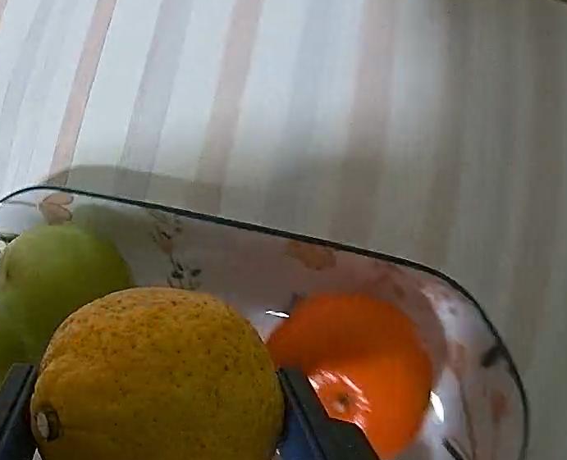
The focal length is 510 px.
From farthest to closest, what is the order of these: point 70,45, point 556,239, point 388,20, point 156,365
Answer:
point 70,45 → point 388,20 → point 556,239 → point 156,365

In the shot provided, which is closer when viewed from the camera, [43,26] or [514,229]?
[514,229]

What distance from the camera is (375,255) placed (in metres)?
0.179

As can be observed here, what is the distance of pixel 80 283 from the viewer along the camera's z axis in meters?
0.164

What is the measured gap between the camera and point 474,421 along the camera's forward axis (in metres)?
0.177

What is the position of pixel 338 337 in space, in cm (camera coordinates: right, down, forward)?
(1.8, 3.2, 15.4)

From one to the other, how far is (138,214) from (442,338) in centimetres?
12.8

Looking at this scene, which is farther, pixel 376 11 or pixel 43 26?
pixel 43 26

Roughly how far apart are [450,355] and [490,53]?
0.428 ft

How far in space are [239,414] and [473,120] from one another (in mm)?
167

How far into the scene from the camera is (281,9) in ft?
0.739

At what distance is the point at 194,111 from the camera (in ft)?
0.742

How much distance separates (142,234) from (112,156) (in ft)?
0.176

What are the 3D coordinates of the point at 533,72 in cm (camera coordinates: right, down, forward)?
(11.8, -7.0, 20.4)

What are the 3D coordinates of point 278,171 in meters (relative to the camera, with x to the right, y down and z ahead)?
(-0.002, -0.025, 0.217)

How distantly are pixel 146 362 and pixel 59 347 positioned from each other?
0.066ft

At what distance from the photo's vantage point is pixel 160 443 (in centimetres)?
8.6

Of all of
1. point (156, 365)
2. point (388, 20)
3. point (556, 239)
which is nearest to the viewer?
point (156, 365)

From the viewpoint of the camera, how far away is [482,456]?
0.564 ft

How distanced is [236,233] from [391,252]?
0.065 metres

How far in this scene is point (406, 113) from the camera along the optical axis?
0.694ft

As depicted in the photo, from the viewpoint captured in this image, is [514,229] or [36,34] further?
[36,34]

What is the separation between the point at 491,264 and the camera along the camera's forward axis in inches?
7.83
